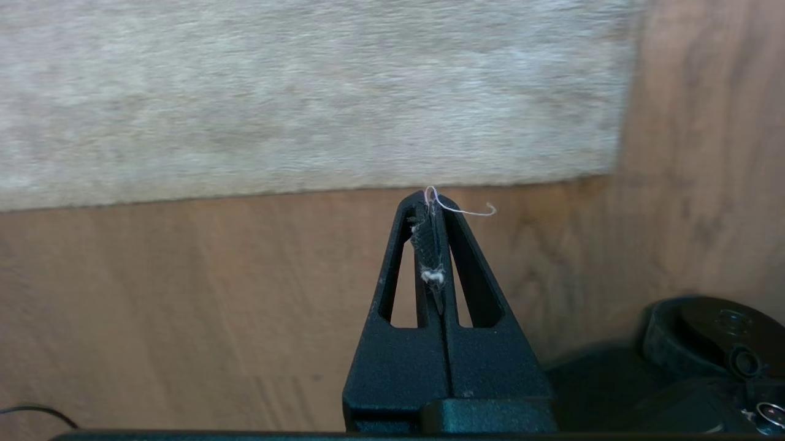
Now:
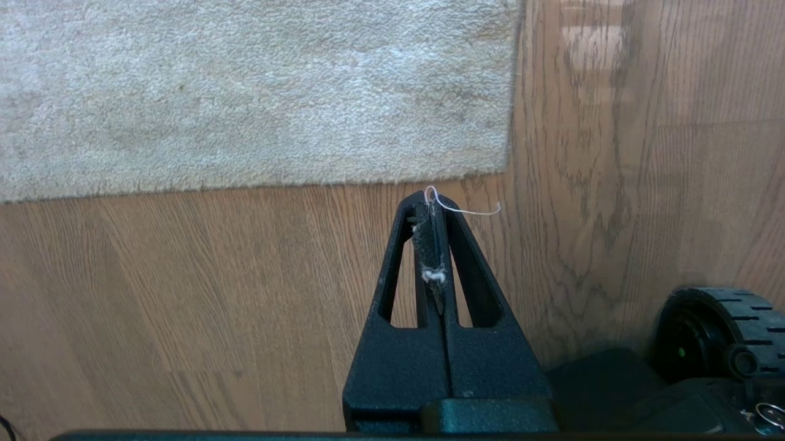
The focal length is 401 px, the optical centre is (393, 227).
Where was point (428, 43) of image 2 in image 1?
[553, 44]
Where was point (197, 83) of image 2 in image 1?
[306, 84]
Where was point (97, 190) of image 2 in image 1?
[191, 193]
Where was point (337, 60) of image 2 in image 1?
[455, 61]
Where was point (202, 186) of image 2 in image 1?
[300, 189]
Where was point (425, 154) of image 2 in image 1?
[540, 156]
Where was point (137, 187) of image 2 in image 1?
[233, 190]
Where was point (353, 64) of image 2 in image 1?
[471, 65]
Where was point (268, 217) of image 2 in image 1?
[365, 220]
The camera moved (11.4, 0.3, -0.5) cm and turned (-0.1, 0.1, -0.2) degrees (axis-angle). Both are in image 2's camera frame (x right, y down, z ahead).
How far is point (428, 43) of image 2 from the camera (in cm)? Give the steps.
Same point in image 1: (553, 44)
Lens distortion: small
With the camera's turn undone = (553, 44) rotated by (0.1, -0.1, 0.2) degrees = (553, 44)
Disparity in x = 553 - 428 = 125 px
Pixels from centre = 553 - 393 = 160 px
Depth = (focal length * move right - pixels from centre * move ahead) / disparity = (401 * 11.4 - 160 * (-0.5)) / 125 = (4571.4 - (-80)) / 125 = 4651.4 / 125 = 37.2 cm
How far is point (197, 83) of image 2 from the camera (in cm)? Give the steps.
Same point in image 1: (306, 84)
Lens distortion: small
With the camera's turn undone = (306, 84) rotated by (0.1, -0.1, 0.2) degrees = (306, 83)
Disparity in x = 306 - 197 = 109 px
Pixels from centre = 306 - 393 = -87 px
Depth = (focal length * move right - pixels from centre * move ahead) / disparity = (401 * 11.4 - (-87) * (-0.5)) / 109 = (4571.4 - 43.5) / 109 = 4527.9 / 109 = 41.5 cm
